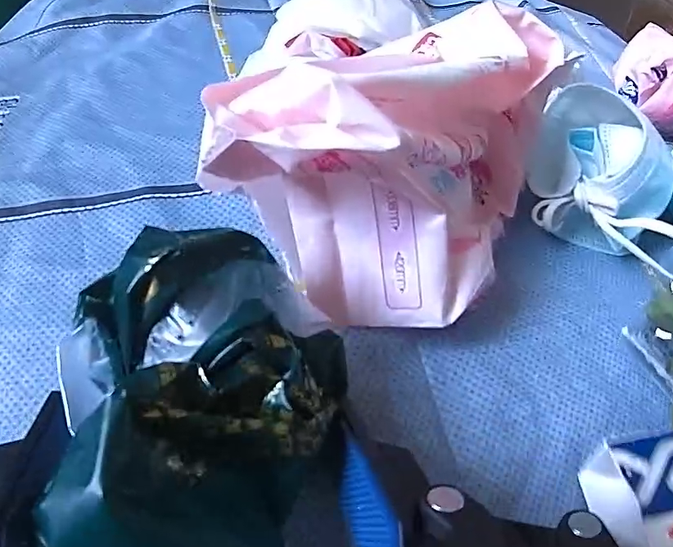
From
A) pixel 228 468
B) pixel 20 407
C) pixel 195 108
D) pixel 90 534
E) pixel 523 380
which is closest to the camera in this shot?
pixel 90 534

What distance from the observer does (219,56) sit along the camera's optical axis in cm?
25.2

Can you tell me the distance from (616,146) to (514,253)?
57mm

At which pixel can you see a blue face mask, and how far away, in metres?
(601,159), 0.162 metres

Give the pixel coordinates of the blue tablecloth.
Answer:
(20,208)

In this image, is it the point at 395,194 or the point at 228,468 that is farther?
the point at 395,194

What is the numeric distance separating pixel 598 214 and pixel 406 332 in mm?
83

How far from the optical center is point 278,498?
3.72 inches

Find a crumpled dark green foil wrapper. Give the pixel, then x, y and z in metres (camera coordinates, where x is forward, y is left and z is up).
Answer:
(200, 404), at (0.087, 0.024, -0.024)

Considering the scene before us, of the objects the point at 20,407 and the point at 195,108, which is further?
the point at 195,108

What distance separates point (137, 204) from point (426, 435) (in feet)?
0.423

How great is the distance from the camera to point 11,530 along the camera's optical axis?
61mm

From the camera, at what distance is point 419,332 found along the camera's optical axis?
156 mm

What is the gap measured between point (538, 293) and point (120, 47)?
248mm

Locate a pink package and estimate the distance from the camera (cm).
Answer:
(380,159), 10.6 cm

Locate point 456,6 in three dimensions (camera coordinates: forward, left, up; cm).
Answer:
(34.0, -10.4, 19.8)

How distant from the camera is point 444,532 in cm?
7.5

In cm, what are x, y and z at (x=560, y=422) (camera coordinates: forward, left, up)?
(14.5, -7.4, -4.5)

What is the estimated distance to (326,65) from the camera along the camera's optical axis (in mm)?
107

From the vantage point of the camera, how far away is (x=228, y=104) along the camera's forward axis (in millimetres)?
105

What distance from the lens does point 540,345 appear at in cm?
16.2
